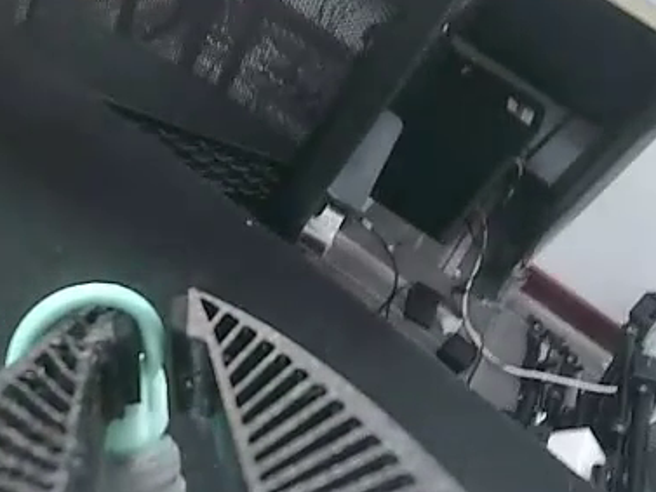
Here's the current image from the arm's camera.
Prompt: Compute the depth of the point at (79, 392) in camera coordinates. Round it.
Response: roughly 11 centimeters

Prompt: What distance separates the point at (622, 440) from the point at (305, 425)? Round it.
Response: roughly 155 centimeters

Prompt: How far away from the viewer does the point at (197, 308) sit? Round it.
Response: roughly 13 centimeters

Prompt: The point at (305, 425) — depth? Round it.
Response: roughly 11 centimeters

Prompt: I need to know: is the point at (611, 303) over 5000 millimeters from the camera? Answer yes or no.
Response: no

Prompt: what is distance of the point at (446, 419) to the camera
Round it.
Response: roughly 47 centimeters

